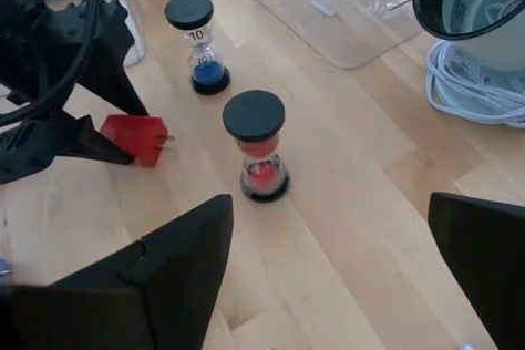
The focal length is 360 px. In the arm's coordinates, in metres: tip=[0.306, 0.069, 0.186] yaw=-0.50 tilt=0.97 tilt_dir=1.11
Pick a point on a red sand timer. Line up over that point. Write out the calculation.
Red sand timer: at (253, 113)
Where the gripper would land: (330, 324)
Offset right in the picture ≈ -0.053 m
Offset up in the picture ≈ 0.126 m
Picture right, in the arm's axes = (cos(yaw), sin(yaw)) = (cos(-0.50), sin(-0.50)) = (0.878, -0.479)
Picture up, in the arm's axes = (-sin(yaw), cos(yaw)) = (0.479, 0.878)
Move = offset right × picture right + offset up × picture up = -0.053 × (0.878, -0.479) + 0.126 × (0.479, 0.878) = (0.014, 0.136) m
Target = tip + move = (0.306, 0.069) + (0.014, 0.136) = (0.320, 0.205) m
Distance to move = √(0.014² + 0.136²) = 0.137 m
Lined up before moving (within 0.02 m)? 0.137 ≥ 0.02, so no
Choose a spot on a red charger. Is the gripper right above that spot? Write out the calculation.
Red charger: at (137, 133)
Where the gripper would land: (330, 324)
Offset right in the picture ≈ -0.180 m
Offset up in the picture ≈ 0.162 m
Picture right, in the arm's axes = (cos(yaw), sin(yaw)) = (cos(-0.50), sin(-0.50)) = (0.878, -0.479)
Picture up, in the arm's axes = (-sin(yaw), cos(yaw)) = (0.479, 0.878)
Move = offset right × picture right + offset up × picture up = -0.180 × (0.878, -0.479) + 0.162 × (0.479, 0.878) = (-0.080, 0.228) m
Target = tip + move = (0.306, 0.069) + (-0.080, 0.228) = (0.226, 0.297) m
Distance to move = √((-0.080)² + 0.228²) = 0.242 m
Lined up (within 0.02 m)? 0.242 ≥ 0.02, so no
